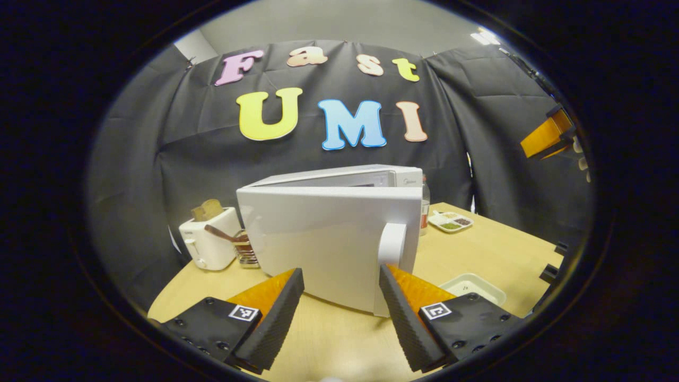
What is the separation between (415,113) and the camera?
35.57 inches

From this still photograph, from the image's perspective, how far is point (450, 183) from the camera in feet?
3.128

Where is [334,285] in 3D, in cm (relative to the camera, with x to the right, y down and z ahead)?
(-0.7, 16.6, 23.5)

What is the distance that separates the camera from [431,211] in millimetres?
731

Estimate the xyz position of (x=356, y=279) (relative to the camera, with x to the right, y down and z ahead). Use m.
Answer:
(0.024, 0.136, 0.208)

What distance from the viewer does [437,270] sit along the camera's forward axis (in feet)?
1.120

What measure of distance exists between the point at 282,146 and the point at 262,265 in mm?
596

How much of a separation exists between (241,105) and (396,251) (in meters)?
0.946

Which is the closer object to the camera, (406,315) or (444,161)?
(406,315)

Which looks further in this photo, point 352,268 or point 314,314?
point 314,314

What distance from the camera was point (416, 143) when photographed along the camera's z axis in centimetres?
91.8

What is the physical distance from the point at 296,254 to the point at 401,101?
1.104m

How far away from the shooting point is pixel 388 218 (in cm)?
16.5

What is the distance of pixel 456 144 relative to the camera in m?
0.930

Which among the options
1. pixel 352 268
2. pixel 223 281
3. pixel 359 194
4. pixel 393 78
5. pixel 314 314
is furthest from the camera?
pixel 393 78

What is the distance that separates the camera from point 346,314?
0.815 ft

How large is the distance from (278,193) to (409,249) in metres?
0.192
